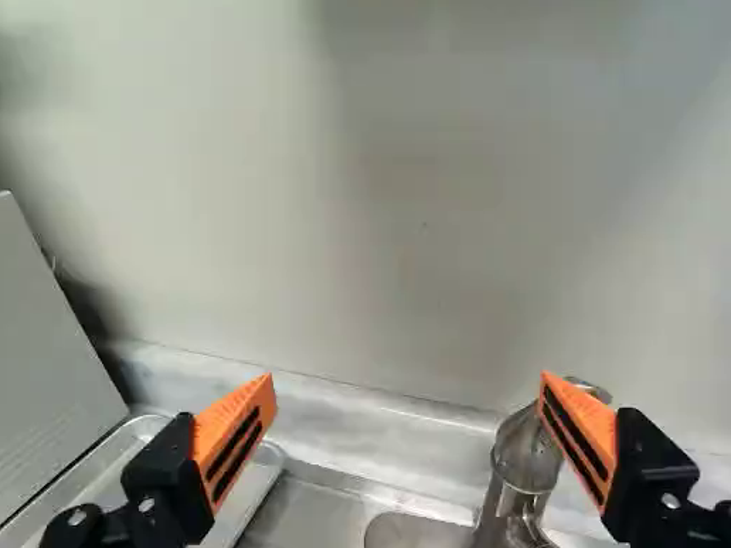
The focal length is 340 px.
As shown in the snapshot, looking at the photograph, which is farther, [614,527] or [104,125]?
[104,125]

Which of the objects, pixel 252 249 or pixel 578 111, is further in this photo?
pixel 252 249

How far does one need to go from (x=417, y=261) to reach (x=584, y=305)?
148mm

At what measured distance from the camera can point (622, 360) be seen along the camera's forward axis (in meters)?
0.27

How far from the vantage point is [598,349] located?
0.910 ft

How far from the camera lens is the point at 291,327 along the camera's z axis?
396 millimetres

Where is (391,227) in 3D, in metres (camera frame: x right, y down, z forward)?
(0.023, -0.040, 0.302)

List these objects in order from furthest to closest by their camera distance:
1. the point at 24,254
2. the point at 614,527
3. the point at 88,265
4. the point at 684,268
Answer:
the point at 88,265 → the point at 24,254 → the point at 684,268 → the point at 614,527

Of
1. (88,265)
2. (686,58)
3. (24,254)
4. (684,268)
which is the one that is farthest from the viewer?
(88,265)

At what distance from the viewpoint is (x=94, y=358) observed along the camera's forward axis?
43.2 centimetres

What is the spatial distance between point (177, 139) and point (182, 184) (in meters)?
0.04

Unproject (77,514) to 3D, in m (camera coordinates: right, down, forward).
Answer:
(-0.088, 0.074, 0.106)

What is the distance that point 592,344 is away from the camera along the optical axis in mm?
278

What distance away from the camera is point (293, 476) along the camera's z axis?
40.1cm

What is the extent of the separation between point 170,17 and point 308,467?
460 millimetres

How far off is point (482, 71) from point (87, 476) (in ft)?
1.91

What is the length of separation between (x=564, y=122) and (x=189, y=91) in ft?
0.99

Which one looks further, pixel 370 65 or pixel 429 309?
pixel 429 309

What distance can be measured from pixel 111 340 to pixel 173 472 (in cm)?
50.9

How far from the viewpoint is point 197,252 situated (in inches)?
15.52

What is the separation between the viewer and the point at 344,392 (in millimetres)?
397

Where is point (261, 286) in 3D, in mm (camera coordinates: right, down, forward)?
(-112, 15, 384)

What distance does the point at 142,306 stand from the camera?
0.47 metres
